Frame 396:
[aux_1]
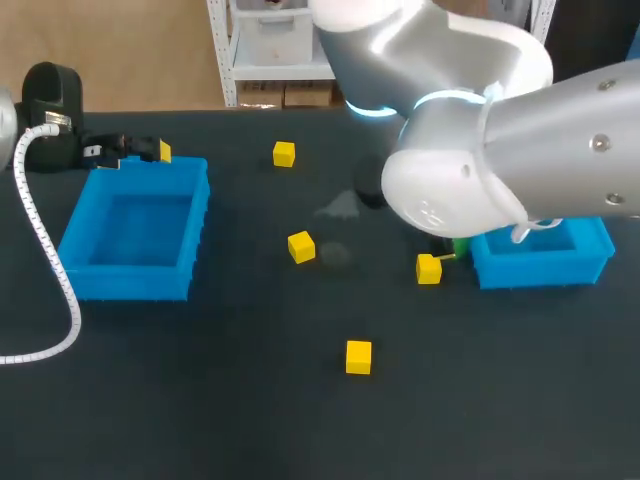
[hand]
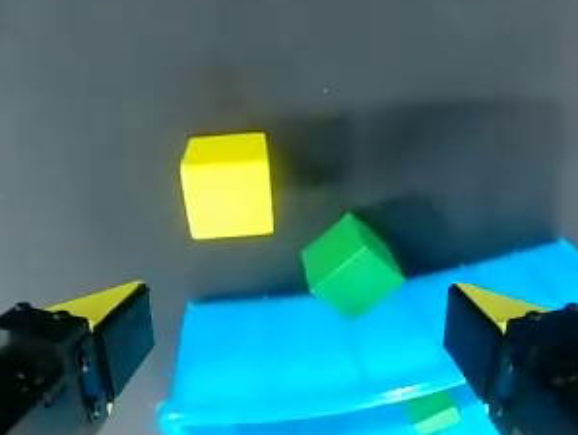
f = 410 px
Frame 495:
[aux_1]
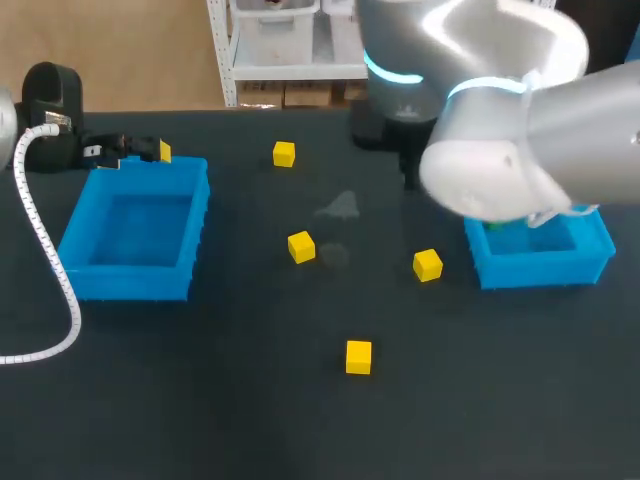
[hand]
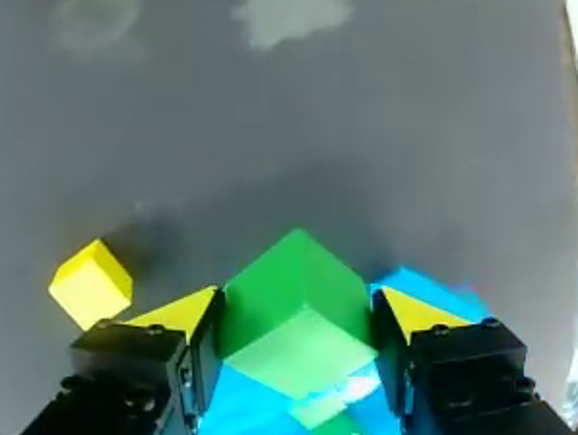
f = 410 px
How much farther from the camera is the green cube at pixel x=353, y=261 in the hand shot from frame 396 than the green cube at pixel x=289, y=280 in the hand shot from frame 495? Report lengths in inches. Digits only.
2.0
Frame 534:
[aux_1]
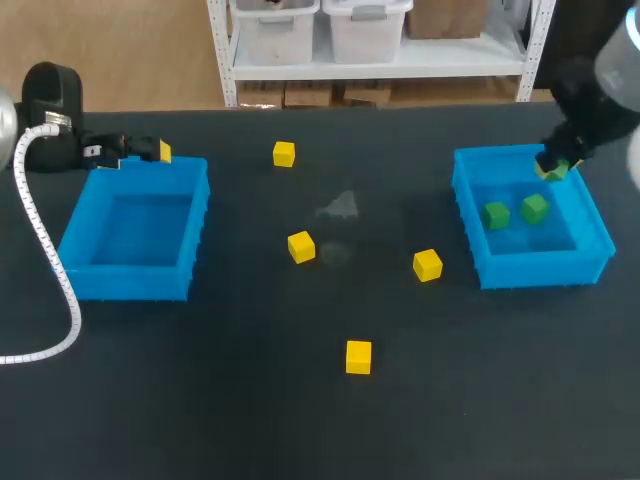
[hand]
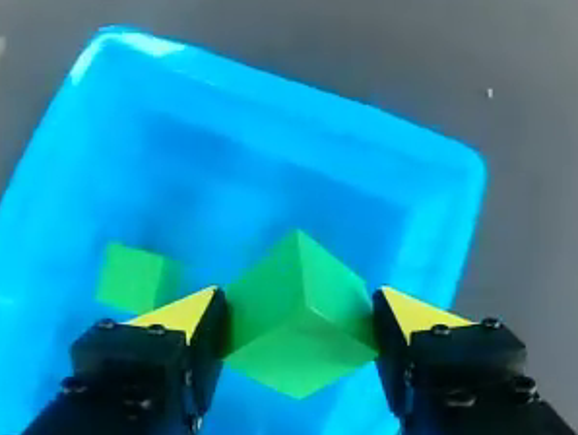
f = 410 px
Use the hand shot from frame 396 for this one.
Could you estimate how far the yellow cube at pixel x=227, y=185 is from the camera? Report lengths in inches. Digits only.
5.2
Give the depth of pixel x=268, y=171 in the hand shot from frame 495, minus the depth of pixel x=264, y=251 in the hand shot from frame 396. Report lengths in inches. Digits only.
1.3
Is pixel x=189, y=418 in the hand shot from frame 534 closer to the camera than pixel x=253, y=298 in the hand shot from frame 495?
yes
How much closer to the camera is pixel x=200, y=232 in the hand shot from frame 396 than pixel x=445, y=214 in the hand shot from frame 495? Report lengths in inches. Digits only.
4.5
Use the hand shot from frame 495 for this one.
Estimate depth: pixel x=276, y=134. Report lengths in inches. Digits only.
8.3
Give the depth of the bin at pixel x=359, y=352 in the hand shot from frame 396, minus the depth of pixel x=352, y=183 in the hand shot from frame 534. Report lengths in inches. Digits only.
-1.6
